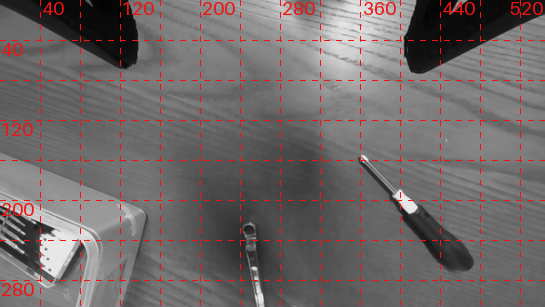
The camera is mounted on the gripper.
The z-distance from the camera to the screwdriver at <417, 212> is 26.8cm.
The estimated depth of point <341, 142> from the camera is 28.1cm.
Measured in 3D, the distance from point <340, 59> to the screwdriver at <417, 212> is 16.8cm.
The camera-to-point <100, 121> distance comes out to 31.0cm.
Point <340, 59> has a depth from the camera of 27.4cm.
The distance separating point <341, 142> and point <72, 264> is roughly 34.3cm.
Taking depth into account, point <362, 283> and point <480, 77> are 23.6cm apart.
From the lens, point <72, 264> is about 32.6cm away.
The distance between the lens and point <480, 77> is 26.1cm.
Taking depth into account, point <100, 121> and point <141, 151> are 5.8cm apart.
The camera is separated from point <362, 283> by 29.2cm.
